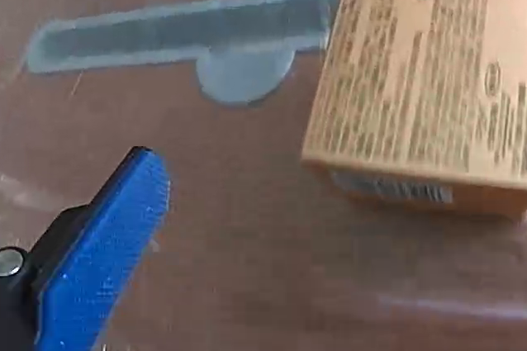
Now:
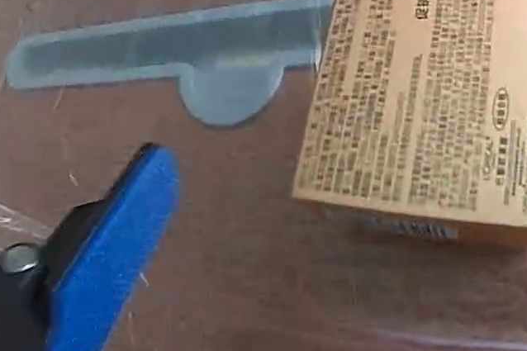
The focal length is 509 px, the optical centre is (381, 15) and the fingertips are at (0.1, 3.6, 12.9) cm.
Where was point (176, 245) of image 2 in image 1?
[189, 216]
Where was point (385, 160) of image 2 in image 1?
[387, 123]
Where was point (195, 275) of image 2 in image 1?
[206, 244]
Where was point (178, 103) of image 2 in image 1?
[194, 84]
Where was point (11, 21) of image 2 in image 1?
[24, 15]
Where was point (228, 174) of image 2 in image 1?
[240, 150]
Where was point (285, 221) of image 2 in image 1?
[293, 191]
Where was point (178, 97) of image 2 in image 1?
[195, 77]
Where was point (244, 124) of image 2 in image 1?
[257, 103]
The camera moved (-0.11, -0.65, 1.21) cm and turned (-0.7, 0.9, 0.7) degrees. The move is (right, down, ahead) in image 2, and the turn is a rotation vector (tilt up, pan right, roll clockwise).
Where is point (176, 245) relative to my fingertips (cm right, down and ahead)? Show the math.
Same point in image 1: (189, 216)
Lens distortion: too large to triangulate
Depth ≈ 14.7 cm
Right of the camera ≈ -6.8 cm
Down from the camera ≈ 7.7 cm
Offset = (right, down, depth) − fingertips = (-6.8, 7.7, 14.7) − (0.1, 3.6, 12.9) = (-6.9, 4.1, 1.8) cm
Between the fingers? no
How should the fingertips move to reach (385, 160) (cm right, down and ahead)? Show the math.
Same point in image 1: (387, 123)
Lens distortion: small
Corrected for the turn = (387, 123) rotated by (0.7, -0.9, -0.7) degrees = (380, 116)
Disparity in y = 116 − 160 = -44 px
Pixels from centre = 116 − 15 = 101 px
Depth = (focal length × move down − pixels from centre × move ahead) / disparity = (509 × (-0.65) − 101 × 1.21) / (-44) = (-330.85 − 122.21) / (-44) = -453.06 / (-44) = 10.3 cm
Right of the camera = (x − centre x) × depth / focal length = (385 − 381) × 10.3 / 509 = 0.1 cm
Down from the camera = (y − centre y) × depth / focal length = (160 − 15) × 10.3 / 509 = 2.9 cm
Offset = (right, down, depth) − fingertips = (0.1, 2.9, 10.3) − (0.1, 3.6, 12.9) = (0.0, -0.7, -2.6) cm
Between the fingers? maybe
